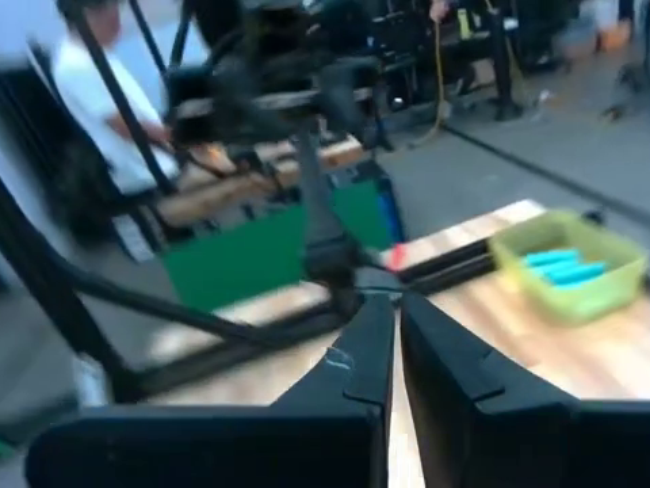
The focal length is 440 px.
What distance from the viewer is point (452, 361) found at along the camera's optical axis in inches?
2.74

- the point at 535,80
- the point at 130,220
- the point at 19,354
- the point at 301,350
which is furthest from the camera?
the point at 535,80

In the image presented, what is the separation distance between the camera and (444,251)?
78.5cm

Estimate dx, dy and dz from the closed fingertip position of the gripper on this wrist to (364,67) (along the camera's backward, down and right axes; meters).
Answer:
(-0.277, -0.174, 0.016)

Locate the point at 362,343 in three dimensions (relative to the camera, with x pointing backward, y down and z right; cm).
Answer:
(-7.7, 1.7, 0.7)

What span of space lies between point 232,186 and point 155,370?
3.473 feet

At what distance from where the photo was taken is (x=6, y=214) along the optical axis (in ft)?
1.855

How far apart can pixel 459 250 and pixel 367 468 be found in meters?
0.740

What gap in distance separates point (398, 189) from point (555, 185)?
114.0cm

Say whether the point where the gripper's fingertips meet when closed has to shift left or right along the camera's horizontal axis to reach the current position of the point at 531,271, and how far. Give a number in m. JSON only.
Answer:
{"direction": "right", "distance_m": 0.257}

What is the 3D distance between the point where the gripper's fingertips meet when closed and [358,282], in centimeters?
56.9

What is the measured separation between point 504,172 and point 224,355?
2721mm

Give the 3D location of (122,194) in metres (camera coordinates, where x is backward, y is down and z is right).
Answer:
(-1.909, -0.207, -0.839)

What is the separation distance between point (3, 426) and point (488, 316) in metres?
0.751

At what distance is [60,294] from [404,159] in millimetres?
3560

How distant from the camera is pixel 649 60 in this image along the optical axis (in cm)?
290.8

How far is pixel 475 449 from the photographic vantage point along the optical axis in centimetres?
5.8

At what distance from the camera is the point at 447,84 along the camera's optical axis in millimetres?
4094

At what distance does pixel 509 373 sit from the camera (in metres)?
0.065

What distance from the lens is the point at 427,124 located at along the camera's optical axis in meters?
4.424

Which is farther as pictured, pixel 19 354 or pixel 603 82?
pixel 603 82

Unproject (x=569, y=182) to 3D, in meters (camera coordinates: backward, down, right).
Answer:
(-2.557, -0.377, 1.492)

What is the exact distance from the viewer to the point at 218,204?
1.715 m

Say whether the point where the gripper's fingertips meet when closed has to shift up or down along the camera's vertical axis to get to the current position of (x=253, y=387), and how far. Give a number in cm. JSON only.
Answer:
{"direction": "down", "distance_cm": 18.6}

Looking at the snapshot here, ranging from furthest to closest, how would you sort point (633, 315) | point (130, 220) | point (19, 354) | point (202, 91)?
point (19, 354) → point (130, 220) → point (633, 315) → point (202, 91)

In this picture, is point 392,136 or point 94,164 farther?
point 392,136
